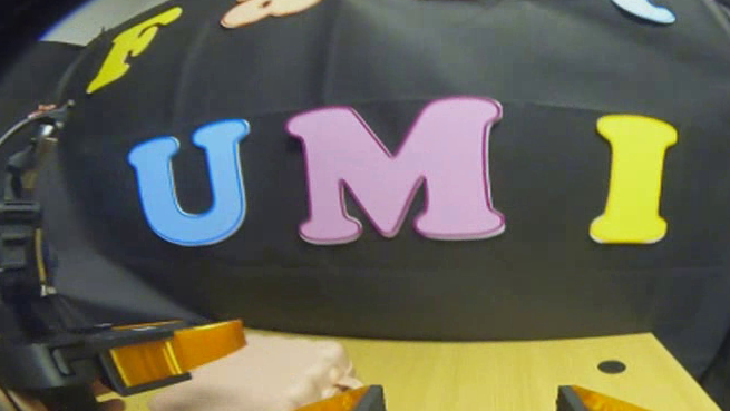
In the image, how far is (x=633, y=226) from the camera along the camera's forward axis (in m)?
0.45

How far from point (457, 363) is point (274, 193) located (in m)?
0.51

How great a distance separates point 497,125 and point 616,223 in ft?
0.93

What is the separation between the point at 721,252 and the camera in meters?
0.39

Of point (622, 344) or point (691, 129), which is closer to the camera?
point (691, 129)

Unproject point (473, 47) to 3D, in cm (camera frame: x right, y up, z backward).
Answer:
(14.6, 30.8, -47.2)

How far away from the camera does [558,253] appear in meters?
0.51

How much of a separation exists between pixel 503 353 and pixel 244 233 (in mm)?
604

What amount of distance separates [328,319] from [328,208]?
0.27 m

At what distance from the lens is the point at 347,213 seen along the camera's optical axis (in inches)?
23.42

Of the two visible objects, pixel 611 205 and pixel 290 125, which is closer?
pixel 611 205

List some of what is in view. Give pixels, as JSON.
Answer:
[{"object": "suitcase", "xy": [254, 382]}]

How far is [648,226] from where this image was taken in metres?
0.44

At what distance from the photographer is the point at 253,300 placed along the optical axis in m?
0.72

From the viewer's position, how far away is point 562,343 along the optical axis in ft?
1.82

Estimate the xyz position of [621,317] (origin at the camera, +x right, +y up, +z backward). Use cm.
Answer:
(50.6, -23.8, -49.4)

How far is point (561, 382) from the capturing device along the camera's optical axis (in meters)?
0.43
